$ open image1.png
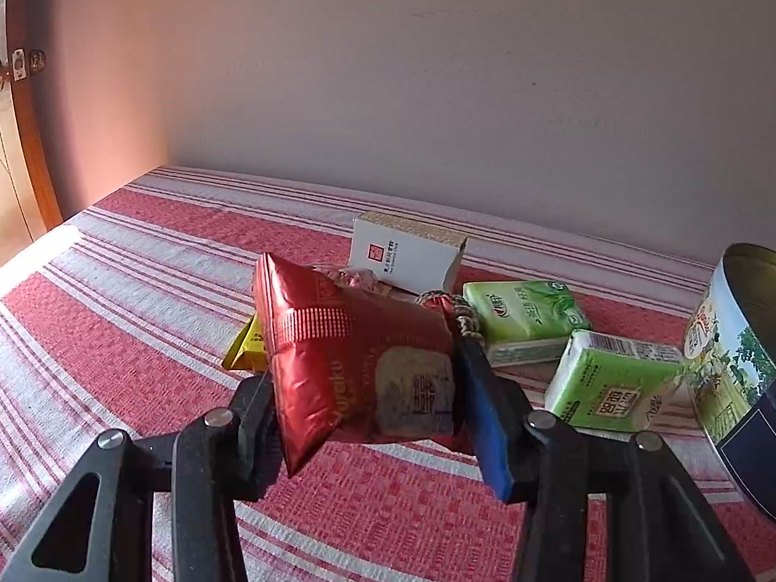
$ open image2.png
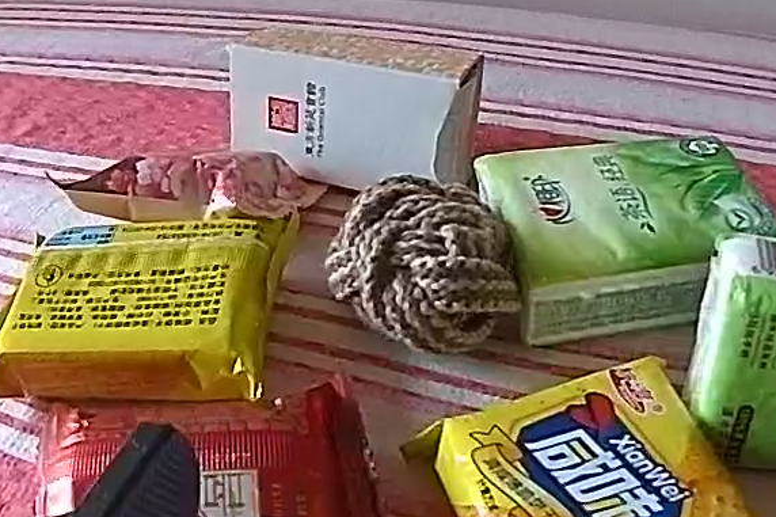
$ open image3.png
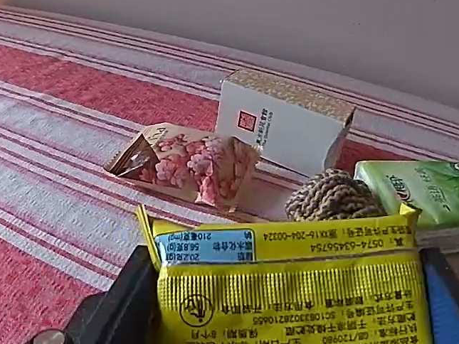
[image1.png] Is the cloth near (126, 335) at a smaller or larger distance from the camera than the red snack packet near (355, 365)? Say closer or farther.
farther
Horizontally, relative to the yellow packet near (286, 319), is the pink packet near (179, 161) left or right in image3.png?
left
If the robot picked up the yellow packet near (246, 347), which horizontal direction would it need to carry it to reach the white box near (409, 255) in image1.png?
right
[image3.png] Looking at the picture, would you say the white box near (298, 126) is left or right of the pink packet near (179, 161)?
right
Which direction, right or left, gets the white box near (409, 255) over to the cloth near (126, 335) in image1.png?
left
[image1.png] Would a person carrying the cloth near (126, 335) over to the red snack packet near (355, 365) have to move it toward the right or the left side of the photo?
right
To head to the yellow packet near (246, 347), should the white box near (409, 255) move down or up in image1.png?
down
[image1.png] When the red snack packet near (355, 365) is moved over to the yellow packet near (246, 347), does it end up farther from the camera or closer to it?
farther
